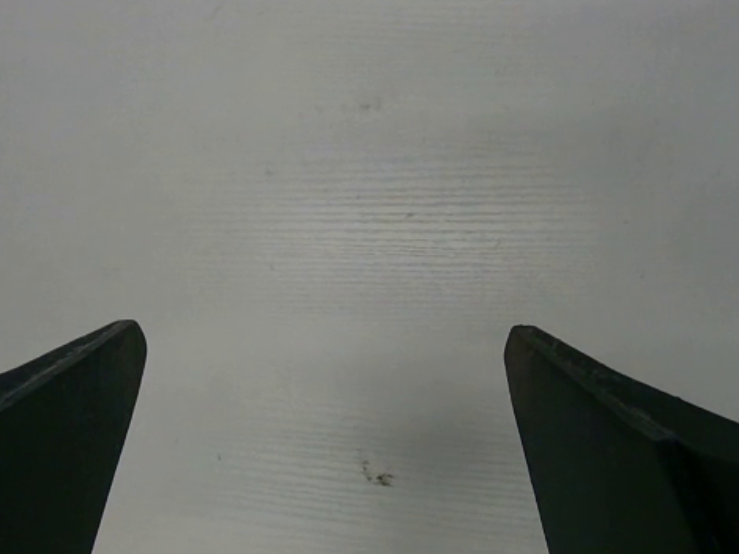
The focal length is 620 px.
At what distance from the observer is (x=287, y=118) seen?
316 mm

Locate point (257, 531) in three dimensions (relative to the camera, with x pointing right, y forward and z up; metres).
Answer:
(-0.056, 0.309, -0.128)

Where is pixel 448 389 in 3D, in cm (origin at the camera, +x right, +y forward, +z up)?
(3.8, 30.0, -5.4)

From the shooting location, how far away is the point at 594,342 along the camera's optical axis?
11.53 inches

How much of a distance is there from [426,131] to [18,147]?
0.746ft

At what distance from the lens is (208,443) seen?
12.37 inches

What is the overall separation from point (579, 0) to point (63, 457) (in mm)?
299

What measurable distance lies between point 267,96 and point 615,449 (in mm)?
271

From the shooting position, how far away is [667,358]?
289mm

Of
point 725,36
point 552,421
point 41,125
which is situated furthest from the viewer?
point 41,125

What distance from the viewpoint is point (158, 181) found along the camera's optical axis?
1.062 ft

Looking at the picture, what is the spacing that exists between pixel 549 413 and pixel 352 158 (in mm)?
214

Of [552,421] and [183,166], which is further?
[183,166]

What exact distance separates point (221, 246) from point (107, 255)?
6.4 centimetres

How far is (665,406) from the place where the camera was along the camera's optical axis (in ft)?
0.31

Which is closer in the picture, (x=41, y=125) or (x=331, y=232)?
(x=331, y=232)

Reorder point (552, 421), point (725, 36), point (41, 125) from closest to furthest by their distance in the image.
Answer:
point (552, 421) → point (725, 36) → point (41, 125)

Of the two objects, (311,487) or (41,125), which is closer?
(311,487)

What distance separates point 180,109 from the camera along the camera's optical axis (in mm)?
324

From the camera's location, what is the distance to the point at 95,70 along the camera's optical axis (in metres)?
0.33

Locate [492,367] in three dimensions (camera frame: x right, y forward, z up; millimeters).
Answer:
(59, 299, -43)

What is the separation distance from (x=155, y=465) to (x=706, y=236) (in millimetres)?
294

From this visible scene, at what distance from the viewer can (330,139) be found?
31.3 cm
